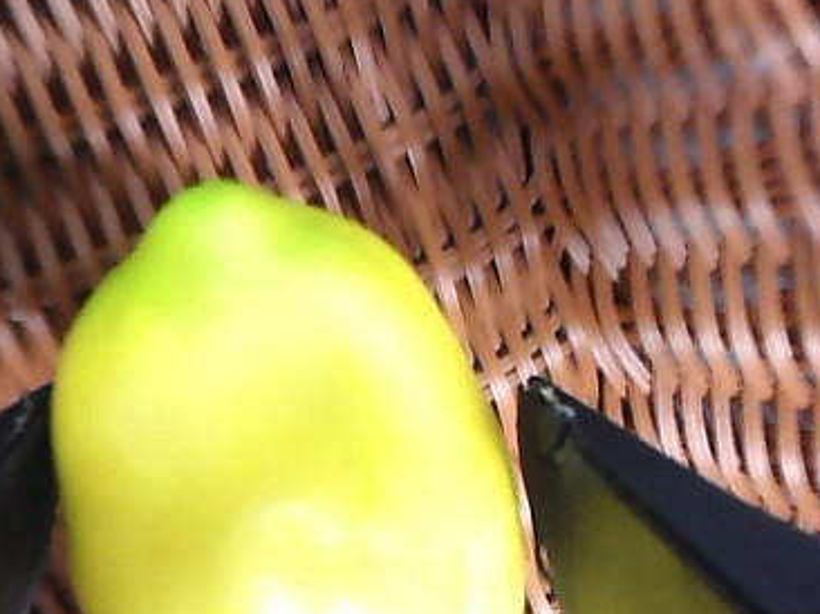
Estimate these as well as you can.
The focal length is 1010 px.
Query: How far are you from the lemon at 278,480? Measure from the fingertips. Give it in cm.
Result: Around 2.5 cm to the lemon at 278,480.
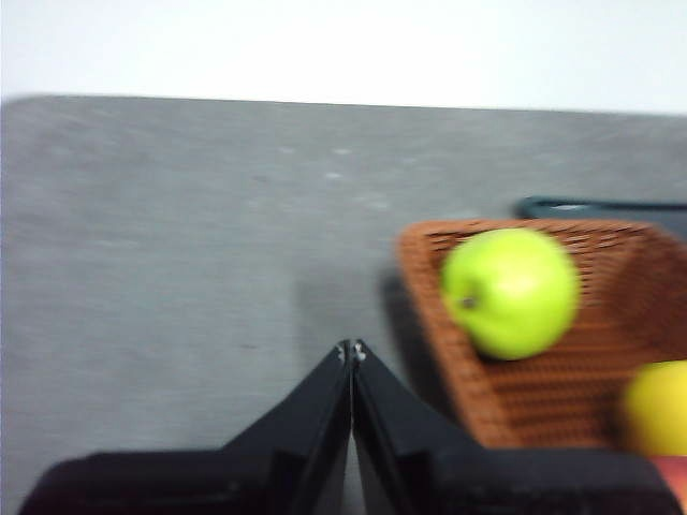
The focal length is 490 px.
Query: How far are you from the basket at 515,398? Measure from the fingertips. Give it in cm.
Result: Around 16.3 cm to the basket at 515,398.
